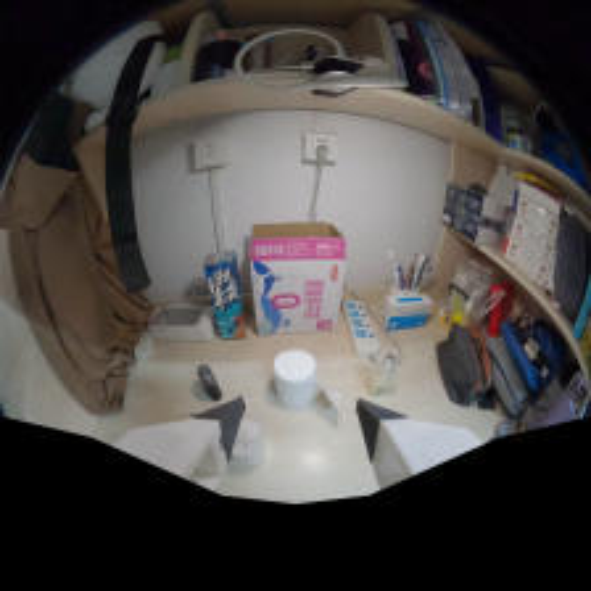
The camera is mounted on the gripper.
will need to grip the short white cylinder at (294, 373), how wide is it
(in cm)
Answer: ~7.3 cm
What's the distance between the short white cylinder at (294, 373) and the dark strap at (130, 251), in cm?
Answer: ~35.5 cm
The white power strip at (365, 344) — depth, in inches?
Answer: ~22.2 in
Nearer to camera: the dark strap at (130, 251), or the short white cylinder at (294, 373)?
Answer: The dark strap
